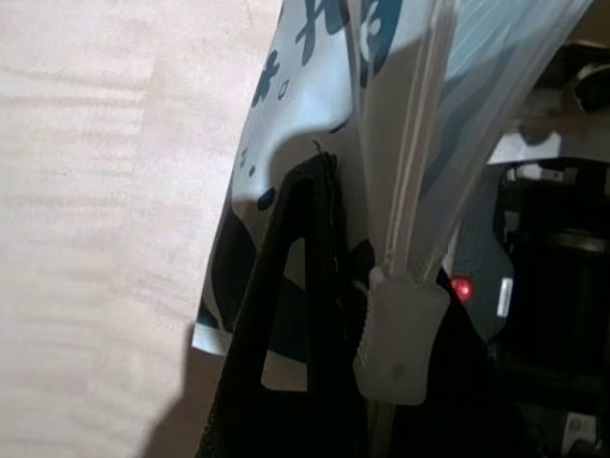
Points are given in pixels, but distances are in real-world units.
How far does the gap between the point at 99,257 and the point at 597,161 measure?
25.56 inches

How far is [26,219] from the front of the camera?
0.266 meters

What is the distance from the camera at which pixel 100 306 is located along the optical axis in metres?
0.265

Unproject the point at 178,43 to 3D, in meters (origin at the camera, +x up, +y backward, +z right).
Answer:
(0.072, -0.268, -0.049)

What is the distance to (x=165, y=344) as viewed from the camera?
10.42 inches

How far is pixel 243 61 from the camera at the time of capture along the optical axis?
0.267 meters

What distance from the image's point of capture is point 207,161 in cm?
26.6

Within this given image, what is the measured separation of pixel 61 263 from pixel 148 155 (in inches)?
2.10

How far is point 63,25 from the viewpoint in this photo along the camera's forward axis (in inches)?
10.56

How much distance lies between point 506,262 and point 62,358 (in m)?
0.599

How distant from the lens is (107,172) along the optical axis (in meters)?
0.266

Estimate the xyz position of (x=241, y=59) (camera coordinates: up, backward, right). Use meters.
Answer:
(0.065, -0.267, -0.025)

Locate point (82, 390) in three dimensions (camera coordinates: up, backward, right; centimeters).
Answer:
(-6.1, -26.4, -8.5)

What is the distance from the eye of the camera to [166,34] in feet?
0.879

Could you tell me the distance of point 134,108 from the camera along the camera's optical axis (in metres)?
0.267
